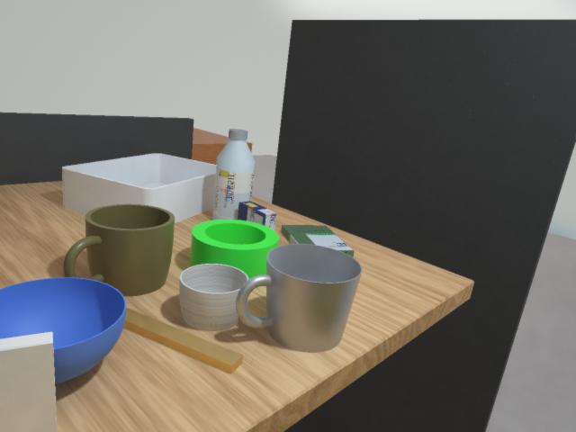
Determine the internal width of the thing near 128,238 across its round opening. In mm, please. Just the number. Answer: 81
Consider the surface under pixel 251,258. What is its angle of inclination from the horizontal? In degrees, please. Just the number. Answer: 90
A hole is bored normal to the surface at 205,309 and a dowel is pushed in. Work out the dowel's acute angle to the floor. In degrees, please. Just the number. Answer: 3
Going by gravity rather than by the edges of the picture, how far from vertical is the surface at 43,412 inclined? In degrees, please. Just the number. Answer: 0
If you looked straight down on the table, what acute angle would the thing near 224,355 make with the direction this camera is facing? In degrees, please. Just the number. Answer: 67
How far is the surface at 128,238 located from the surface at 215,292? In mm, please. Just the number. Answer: 107
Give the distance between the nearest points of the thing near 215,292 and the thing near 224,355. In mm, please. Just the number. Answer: 18
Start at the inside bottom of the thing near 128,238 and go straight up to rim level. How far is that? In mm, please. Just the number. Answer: 74
